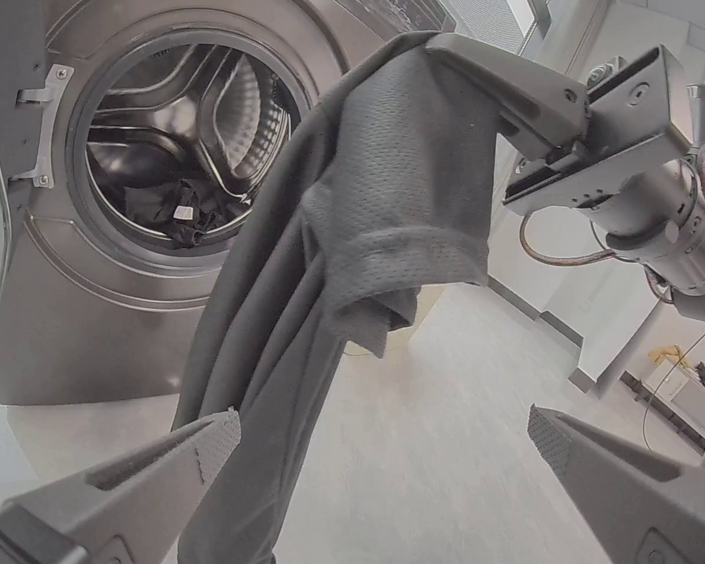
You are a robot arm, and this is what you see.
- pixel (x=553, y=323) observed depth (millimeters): 2324
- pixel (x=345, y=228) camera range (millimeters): 95
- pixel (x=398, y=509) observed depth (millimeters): 548
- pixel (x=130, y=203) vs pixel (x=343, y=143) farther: pixel (x=130, y=203)
